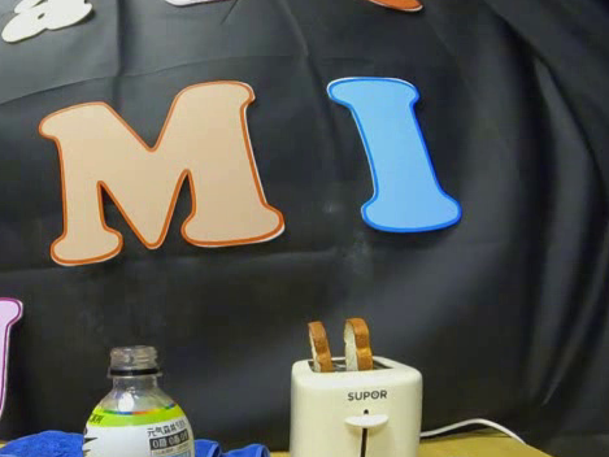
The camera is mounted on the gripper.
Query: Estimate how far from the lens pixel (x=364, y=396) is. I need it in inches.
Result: Around 12.4 inches.
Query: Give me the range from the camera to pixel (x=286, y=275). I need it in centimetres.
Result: Around 58.2 centimetres.
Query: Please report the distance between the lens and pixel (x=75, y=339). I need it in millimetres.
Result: Around 546 millimetres.
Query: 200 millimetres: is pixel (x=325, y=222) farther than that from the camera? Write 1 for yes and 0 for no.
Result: 1
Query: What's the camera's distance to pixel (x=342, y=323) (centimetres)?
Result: Around 57.2 centimetres.
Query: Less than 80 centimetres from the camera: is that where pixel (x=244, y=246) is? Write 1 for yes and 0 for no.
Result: 1
